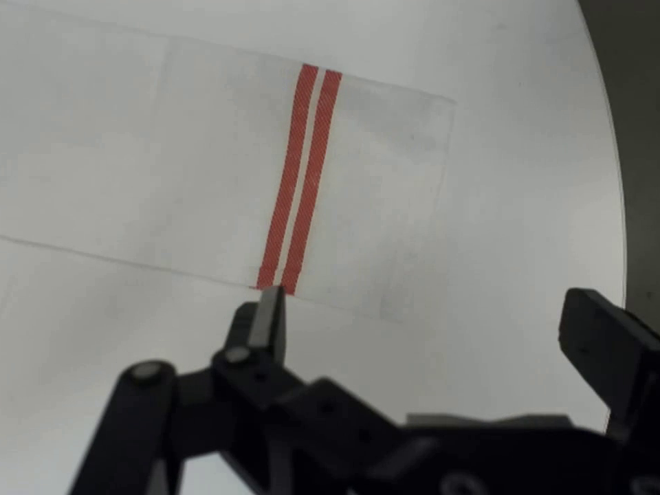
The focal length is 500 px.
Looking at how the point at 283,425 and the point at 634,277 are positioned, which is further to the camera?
the point at 634,277

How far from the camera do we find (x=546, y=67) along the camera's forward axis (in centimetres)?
30.3

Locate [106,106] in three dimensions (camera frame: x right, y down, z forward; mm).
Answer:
(-142, -89, 321)

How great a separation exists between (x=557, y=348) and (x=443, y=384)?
0.241 feet

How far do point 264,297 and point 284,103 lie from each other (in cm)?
19.6

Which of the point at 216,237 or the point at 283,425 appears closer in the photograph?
the point at 283,425

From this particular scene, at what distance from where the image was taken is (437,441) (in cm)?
8.5

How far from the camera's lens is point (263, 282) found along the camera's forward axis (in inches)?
12.62

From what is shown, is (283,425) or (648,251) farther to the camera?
(648,251)

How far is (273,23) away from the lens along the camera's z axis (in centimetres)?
31.2

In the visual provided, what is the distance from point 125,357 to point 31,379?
2.61 inches

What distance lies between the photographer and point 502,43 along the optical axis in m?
0.304

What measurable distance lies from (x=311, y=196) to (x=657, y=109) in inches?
41.58

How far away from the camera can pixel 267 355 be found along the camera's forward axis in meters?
0.118

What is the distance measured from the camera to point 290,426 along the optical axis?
0.091m

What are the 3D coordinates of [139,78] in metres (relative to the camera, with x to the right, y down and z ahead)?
(-0.120, -0.106, 0.319)

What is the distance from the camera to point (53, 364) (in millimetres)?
332

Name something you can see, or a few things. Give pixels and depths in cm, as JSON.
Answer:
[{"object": "towel", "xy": [160, 157], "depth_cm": 32.0}]
